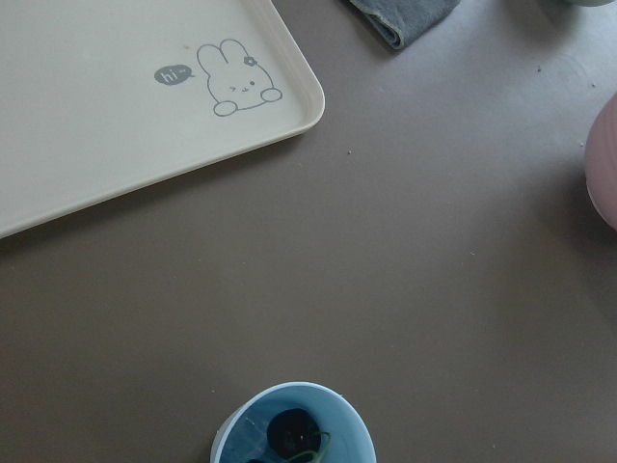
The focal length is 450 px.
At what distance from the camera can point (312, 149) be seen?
356mm

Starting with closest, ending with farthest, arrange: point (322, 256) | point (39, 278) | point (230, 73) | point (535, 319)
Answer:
1. point (39, 278)
2. point (322, 256)
3. point (230, 73)
4. point (535, 319)

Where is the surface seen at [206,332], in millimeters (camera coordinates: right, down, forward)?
(-64, 62, 283)

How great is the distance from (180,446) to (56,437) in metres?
0.065

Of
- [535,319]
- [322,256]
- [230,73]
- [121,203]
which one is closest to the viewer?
[121,203]

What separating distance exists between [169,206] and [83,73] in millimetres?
113

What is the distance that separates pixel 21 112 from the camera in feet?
0.945

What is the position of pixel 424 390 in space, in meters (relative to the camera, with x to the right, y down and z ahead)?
(0.083, 0.111, 0.320)

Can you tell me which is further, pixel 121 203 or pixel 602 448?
pixel 602 448

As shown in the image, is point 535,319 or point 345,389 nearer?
point 345,389

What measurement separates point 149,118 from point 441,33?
309 mm

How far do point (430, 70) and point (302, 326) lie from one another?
282 mm

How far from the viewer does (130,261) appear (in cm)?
28.1

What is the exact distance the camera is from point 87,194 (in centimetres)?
28.4

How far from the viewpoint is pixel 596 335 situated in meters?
0.393

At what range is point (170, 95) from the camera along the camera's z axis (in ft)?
1.077

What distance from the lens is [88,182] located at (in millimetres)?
287

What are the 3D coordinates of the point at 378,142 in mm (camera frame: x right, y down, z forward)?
(59, -78, 381)

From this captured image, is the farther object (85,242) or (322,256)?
(322,256)

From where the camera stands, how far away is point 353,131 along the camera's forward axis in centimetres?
37.6

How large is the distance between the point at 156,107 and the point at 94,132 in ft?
0.152

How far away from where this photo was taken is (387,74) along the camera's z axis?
411 millimetres

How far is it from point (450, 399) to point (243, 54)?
310mm
